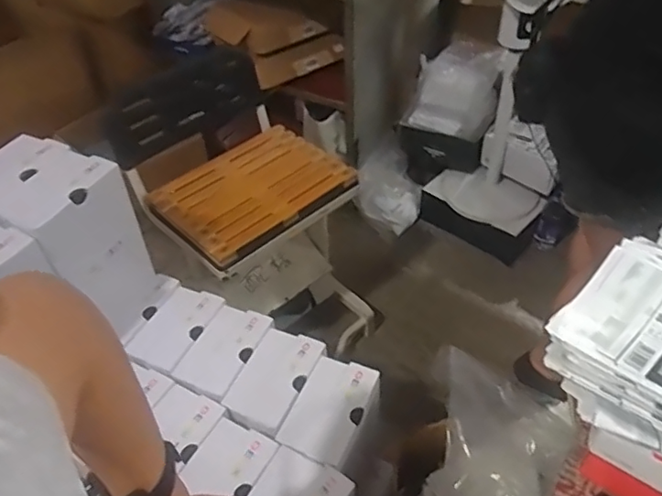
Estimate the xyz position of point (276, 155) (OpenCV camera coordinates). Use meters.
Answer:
(-0.127, -0.214, 1.305)

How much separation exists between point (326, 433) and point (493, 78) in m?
1.21

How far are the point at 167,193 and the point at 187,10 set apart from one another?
0.86m

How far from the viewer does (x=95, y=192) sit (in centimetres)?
83.8

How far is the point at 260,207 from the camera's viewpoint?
1.17 m

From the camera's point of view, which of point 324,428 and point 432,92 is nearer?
point 324,428

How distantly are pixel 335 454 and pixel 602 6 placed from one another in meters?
0.79

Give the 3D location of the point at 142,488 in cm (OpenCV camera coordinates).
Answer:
(-14.1, 18.0, 42.3)

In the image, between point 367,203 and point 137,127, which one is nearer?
point 137,127

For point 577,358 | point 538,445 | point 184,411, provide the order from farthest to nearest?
point 184,411, point 538,445, point 577,358

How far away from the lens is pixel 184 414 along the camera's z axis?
0.84 m

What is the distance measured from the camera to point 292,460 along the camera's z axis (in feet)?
2.59

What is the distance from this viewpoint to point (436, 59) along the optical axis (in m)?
1.72

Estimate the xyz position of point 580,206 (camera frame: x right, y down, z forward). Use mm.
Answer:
(427, -71, 966)

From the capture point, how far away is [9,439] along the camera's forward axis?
225mm

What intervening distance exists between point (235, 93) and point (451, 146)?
28.82 inches

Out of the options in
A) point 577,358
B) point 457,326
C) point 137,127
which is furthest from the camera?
point 457,326

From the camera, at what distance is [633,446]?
19.66 inches

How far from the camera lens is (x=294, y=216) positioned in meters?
1.16

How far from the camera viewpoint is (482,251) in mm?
1721

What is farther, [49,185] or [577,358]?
[49,185]

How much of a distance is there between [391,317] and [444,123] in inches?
23.52

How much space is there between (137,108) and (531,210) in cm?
112.8
